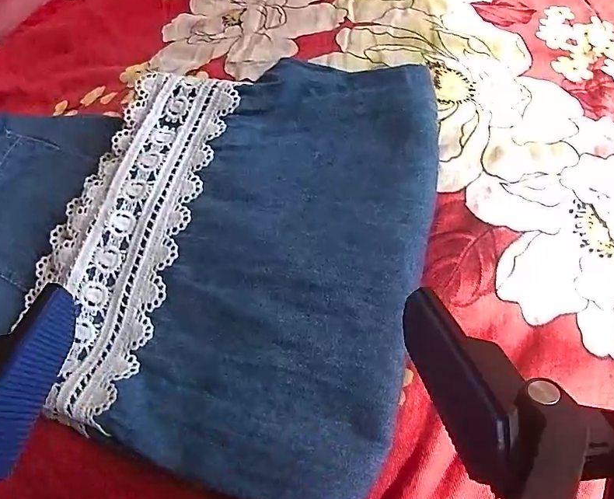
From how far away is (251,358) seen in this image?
0.626 feet

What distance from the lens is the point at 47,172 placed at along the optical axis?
0.28 meters

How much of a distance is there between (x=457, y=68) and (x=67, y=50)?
362 mm

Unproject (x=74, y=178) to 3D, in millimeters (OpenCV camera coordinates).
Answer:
(-145, -42, 272)

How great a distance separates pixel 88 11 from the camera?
1.369ft

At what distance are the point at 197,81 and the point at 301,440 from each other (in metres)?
0.21

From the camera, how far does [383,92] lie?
246 mm

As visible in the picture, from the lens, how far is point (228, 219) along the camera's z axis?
0.22m

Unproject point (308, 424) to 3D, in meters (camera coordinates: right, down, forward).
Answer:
(0.002, 0.067, 0.173)

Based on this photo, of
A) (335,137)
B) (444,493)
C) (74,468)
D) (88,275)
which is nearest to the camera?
(444,493)

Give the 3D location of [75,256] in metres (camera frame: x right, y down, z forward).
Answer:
(-0.113, 0.006, 0.215)

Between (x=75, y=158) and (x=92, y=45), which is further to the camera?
(x=92, y=45)

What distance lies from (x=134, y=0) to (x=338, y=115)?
29.3 cm

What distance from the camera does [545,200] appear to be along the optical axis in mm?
211

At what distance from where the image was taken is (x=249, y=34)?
34.5 cm

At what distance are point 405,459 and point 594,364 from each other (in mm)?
84

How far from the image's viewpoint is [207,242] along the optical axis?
21.7cm

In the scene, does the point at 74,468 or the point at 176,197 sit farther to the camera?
the point at 176,197

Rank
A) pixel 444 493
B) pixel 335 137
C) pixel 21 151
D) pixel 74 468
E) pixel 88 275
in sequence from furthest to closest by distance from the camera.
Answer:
pixel 21 151, pixel 335 137, pixel 88 275, pixel 74 468, pixel 444 493

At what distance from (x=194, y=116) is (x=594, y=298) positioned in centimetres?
22.8

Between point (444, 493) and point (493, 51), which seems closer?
point (444, 493)

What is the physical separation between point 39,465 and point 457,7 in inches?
15.76

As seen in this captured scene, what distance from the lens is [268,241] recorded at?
0.21 metres
